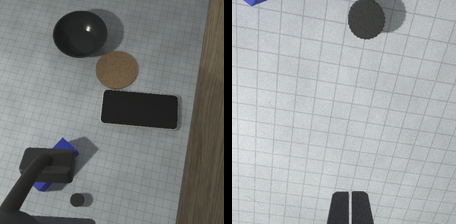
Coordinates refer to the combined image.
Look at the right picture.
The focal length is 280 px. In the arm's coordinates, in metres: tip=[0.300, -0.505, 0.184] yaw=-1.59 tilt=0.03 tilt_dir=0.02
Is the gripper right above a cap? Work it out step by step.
Cap: at (366, 18)
Going straight down, the gripper lands at: (349, 70)
Gap right in the picture ~ 0.010 m
Gap up in the picture ~ 0.041 m
Picture right, in the arm's axes = (cos(yaw), sin(yaw)) = (cos(-1.59), sin(-1.59)) = (-0.019, -1.000)
Picture up, in the arm's axes = (-sin(yaw), cos(yaw)) = (1.000, -0.019)
Move = gap right * picture right + gap up * picture up = 0.010 * (-0.019, -1.000) + 0.041 * (1.000, -0.019) = (0.041, -0.011) m
Target = tip + move = (0.300, -0.505) + (0.041, -0.011) = (0.341, -0.516) m
Length of the move = sqrt(0.041**2 + (-0.011)**2) = 0.042 m
Lined up (within 0.02 m)? 0.042 >= 0.02, so no
